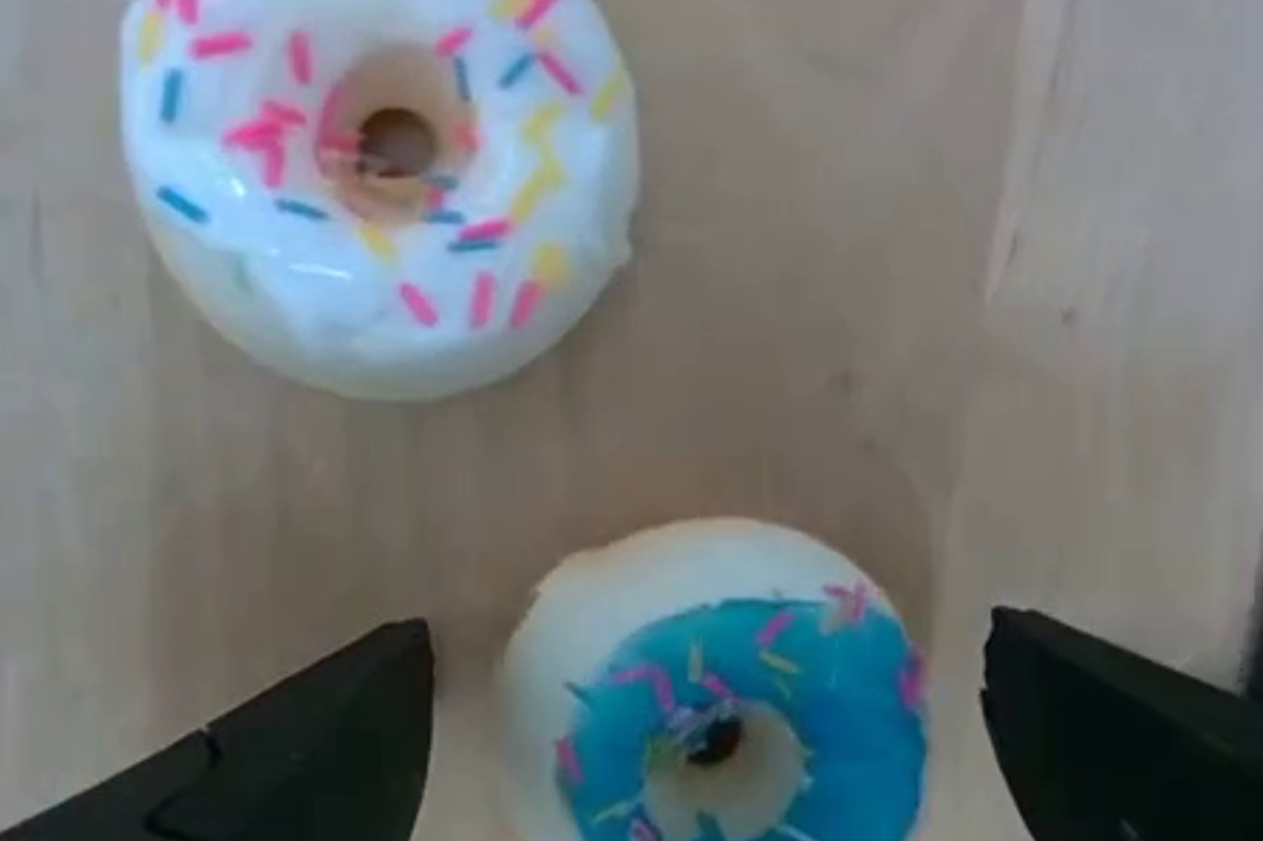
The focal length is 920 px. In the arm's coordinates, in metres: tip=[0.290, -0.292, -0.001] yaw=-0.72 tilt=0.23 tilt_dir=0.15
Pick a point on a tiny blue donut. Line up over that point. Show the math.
Tiny blue donut: pixel (715, 743)
Spot straight below the gripper: (700, 636)
Error right in the picture ≈ -0.001 m
Error up in the picture ≈ -0.010 m
Picture right, in the arm's axes = (cos(yaw), sin(yaw)) = (cos(-0.72), sin(-0.72)) = (0.752, -0.659)
Picture up, in the arm's axes = (-sin(yaw), cos(yaw)) = (0.659, 0.752)
Move = error right · picture right + error up · picture up = -0.001 · (0.752, -0.659) + (-0.010) · (0.659, 0.752) = (-0.007, -0.007) m
Goal = tip + move = (0.290, -0.292) + (-0.007, -0.007) = (0.283, -0.299) m
Distance to move = √((-0.007)² + (-0.007)²) = 0.010 m
Already lined up (within 0.02 m)? 0.010 < 0.02, so yes
